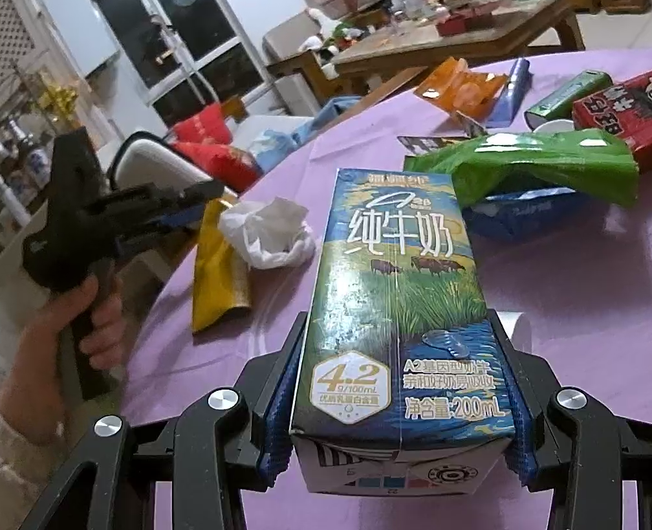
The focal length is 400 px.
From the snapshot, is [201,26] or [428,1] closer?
[428,1]

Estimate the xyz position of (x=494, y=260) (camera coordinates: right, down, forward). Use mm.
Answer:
(104, -2, 234)

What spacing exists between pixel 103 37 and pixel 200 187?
3516 millimetres

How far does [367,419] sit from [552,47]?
246.6 cm

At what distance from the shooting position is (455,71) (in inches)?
14.03

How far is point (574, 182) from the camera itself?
0.178 m

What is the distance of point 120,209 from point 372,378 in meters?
0.258

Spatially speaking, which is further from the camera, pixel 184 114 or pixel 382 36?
pixel 184 114

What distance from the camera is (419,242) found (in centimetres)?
12.6

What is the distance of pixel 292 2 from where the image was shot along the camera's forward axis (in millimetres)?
3330

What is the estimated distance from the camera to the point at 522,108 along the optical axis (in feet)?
1.077

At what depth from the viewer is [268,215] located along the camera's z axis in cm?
30.1

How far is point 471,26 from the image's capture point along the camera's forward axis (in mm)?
1550

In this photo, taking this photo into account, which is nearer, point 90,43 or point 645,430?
point 645,430

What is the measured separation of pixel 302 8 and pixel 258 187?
3.750m

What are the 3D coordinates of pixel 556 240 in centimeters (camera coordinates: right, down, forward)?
(13.9, -1.3, 21.5)

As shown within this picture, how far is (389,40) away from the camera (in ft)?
6.970
